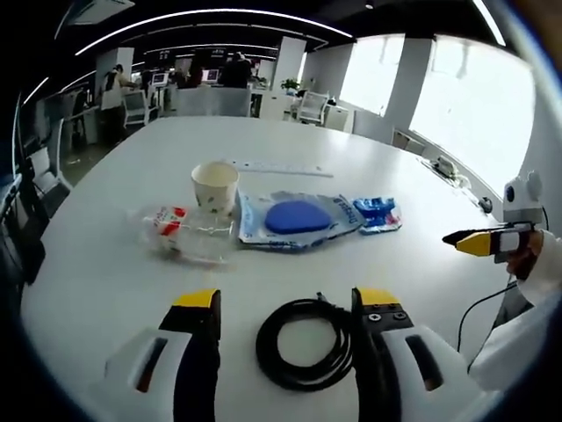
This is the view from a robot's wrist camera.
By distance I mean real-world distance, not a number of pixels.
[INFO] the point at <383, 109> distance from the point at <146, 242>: 343.4 cm
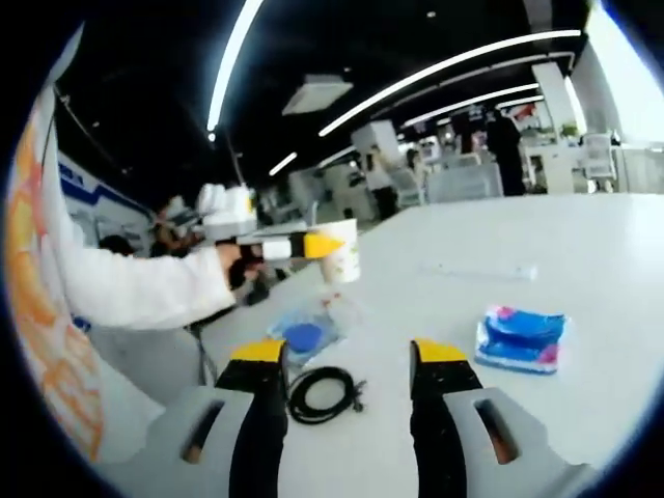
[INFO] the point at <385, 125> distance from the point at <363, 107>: 58.9 cm
